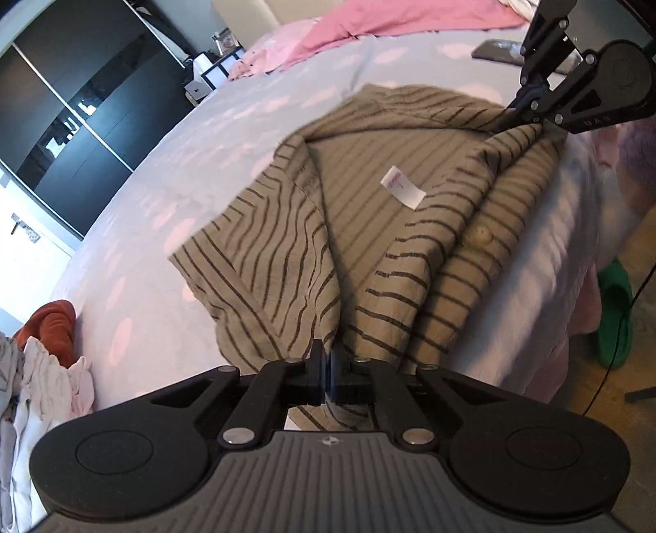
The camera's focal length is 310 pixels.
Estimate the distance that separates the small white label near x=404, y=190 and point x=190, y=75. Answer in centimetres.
roughly 231.2cm

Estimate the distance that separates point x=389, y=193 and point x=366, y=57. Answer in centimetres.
roughly 47.3cm

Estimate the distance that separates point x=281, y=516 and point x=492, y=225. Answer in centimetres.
roughly 16.4cm

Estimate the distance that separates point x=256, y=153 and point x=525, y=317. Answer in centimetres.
roughly 42.4cm

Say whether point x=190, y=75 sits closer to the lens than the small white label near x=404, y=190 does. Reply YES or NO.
NO

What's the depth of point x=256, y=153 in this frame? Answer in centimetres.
Close to 43.7cm.

